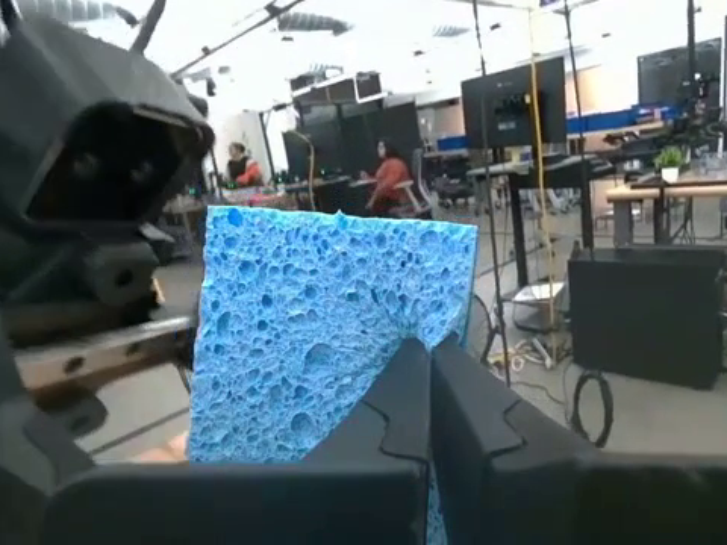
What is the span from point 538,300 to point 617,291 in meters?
0.674

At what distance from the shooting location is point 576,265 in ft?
7.363

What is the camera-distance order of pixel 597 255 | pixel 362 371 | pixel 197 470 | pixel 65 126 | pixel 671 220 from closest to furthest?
pixel 197 470
pixel 362 371
pixel 65 126
pixel 597 255
pixel 671 220

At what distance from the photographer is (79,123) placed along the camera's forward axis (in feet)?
0.424

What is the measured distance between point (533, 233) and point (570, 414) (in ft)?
5.565

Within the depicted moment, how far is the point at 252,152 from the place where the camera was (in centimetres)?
556.4

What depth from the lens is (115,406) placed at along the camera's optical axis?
287.0 cm

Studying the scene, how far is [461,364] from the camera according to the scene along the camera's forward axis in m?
0.089

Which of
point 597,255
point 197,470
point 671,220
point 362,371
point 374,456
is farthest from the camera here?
point 671,220

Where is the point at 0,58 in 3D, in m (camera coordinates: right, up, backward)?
(-0.099, 0.059, -0.137)

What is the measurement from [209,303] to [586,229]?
3.008 m

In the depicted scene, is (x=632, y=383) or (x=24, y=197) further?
(x=632, y=383)

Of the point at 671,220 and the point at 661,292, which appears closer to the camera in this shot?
the point at 661,292

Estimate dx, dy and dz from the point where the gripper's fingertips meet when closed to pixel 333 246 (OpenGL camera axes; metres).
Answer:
(-0.020, 0.025, -0.002)

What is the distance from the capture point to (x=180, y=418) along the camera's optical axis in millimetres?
2596

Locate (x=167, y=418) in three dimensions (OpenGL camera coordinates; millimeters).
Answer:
(-1036, -775, -2622)

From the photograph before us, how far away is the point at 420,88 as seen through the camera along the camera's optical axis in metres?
5.513

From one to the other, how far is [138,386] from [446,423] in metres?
3.382

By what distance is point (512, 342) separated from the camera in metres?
2.778

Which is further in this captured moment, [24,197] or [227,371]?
[24,197]

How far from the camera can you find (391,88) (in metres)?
5.513

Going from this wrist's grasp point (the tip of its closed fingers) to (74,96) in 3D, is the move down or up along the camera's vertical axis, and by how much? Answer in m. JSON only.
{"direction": "up", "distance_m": 0.065}

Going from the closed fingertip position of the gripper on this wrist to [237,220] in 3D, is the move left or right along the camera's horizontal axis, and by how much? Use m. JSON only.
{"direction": "left", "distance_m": 0.043}

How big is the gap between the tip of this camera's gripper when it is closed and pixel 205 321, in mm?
50

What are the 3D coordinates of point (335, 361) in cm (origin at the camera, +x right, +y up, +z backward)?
(-0.6, -1.9, -10.8)

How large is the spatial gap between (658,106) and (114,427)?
5165mm

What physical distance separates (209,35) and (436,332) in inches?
233.35
